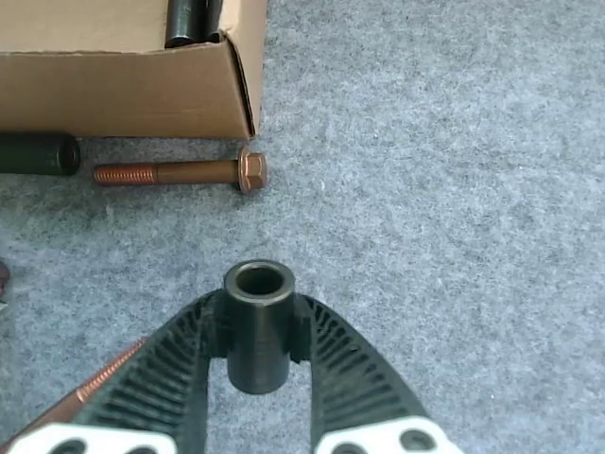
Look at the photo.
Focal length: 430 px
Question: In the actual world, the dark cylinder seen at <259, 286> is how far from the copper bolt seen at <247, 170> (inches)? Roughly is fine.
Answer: about 3 inches

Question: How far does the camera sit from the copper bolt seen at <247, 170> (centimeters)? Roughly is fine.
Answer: about 18 centimeters

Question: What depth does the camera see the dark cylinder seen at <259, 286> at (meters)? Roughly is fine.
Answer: about 0.12 meters

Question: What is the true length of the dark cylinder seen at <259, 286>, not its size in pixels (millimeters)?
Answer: about 38 millimeters

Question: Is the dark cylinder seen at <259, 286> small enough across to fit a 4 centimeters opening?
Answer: yep

